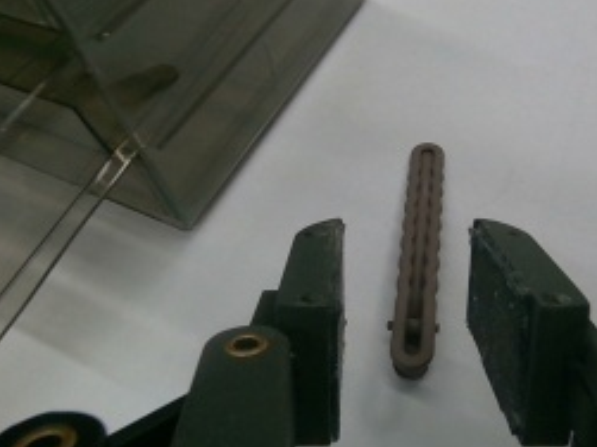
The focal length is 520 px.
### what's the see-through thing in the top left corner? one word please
container

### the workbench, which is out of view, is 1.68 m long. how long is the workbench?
the workbench is 1.68 m long.

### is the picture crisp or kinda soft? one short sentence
it's a bit soft and grainy, with fairly dim lighting.

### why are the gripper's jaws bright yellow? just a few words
they're not yellow, they're dark, almost black

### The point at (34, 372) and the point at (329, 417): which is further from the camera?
The point at (34, 372).

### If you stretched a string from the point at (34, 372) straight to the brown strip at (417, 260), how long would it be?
110 mm.

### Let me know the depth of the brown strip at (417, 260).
141 mm.

